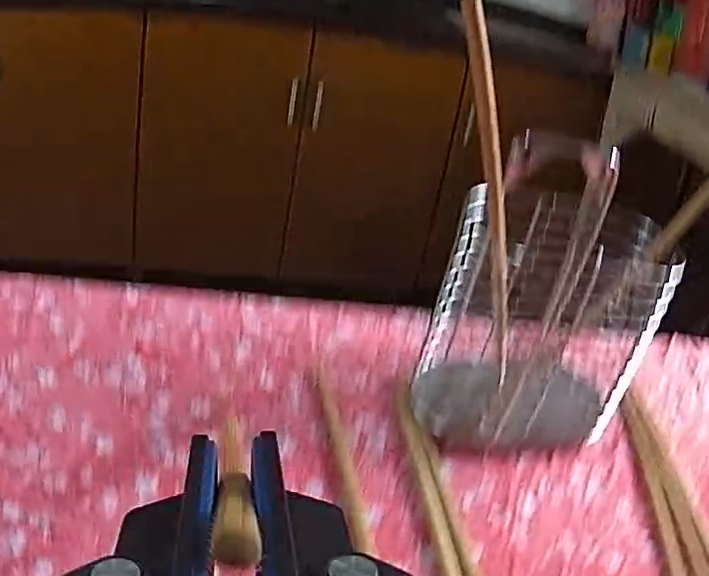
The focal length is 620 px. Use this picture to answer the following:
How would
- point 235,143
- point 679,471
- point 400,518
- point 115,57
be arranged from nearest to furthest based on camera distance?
point 400,518 < point 679,471 < point 115,57 < point 235,143

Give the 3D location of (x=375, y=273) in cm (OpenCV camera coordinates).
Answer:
(5.8, -4.0, 163.8)

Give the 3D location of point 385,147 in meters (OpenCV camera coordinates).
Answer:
(0.081, -0.335, 1.453)

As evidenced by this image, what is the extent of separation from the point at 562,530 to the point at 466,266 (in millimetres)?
154

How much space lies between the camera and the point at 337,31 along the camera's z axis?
1.287 meters

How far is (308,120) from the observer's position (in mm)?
1383

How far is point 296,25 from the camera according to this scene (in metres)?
1.263

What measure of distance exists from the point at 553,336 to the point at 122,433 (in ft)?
0.803

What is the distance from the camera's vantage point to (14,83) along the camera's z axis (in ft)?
3.889

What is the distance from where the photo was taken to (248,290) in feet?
5.224

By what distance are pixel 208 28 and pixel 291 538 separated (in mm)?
1324

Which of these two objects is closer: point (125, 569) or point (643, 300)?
point (125, 569)

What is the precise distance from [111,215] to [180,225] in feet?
0.566

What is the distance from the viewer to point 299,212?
1502 millimetres

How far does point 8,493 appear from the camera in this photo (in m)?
0.245

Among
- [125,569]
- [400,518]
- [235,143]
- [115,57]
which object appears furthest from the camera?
[235,143]

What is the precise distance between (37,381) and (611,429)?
0.374 meters

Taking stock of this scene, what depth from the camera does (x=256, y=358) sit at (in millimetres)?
382

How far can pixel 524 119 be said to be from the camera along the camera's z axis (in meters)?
1.477

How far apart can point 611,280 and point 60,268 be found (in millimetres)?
1439

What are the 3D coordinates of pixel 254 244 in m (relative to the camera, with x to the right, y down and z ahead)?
(-0.250, -0.111, 1.529)

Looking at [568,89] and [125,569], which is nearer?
[125,569]

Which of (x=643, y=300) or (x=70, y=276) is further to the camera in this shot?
(x=70, y=276)
